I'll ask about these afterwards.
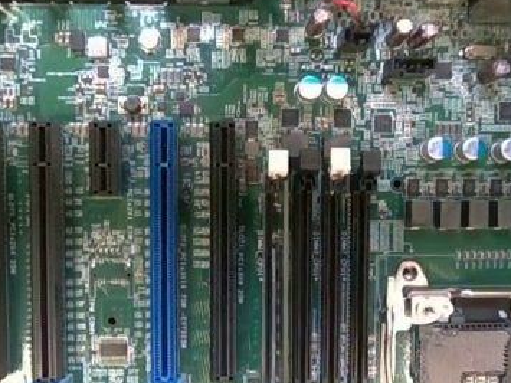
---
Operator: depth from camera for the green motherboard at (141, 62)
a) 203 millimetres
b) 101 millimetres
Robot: a
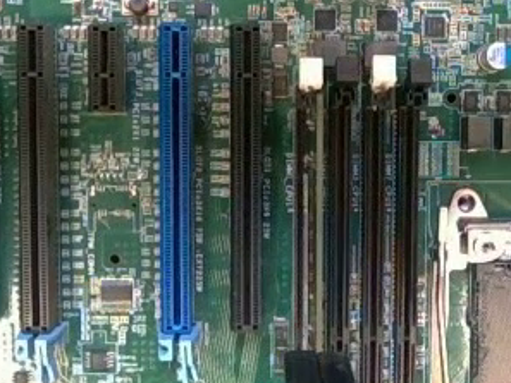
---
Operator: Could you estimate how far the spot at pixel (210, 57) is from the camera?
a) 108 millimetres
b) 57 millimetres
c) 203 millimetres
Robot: c
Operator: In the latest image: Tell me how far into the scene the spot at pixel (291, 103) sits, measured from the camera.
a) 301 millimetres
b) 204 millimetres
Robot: b
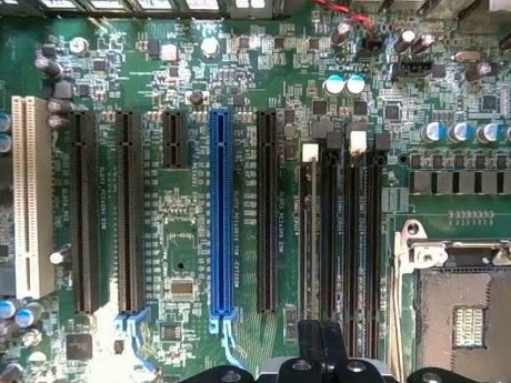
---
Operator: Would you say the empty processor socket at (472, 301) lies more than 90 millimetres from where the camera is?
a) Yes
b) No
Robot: a
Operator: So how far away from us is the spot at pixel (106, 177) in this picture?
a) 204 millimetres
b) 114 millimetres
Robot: a
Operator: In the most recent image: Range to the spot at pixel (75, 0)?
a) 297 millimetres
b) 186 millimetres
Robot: b
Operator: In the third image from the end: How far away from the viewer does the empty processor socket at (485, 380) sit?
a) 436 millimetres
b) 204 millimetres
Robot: b
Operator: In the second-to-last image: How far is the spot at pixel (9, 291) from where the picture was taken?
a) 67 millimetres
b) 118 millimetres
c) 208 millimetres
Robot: c
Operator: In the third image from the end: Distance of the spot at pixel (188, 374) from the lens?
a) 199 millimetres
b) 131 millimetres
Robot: a
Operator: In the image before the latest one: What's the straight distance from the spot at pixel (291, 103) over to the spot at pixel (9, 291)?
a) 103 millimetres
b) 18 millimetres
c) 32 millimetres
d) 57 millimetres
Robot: a
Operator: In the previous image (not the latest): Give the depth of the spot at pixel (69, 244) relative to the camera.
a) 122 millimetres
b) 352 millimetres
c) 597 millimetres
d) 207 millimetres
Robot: d
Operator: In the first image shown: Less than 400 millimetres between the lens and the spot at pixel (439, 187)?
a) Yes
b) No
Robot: a
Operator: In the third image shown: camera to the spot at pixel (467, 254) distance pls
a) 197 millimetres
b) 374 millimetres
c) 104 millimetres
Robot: a
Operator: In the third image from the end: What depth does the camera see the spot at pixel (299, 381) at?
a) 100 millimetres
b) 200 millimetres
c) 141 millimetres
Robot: b
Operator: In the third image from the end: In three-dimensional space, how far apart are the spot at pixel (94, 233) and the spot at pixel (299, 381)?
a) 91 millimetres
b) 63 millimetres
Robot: a
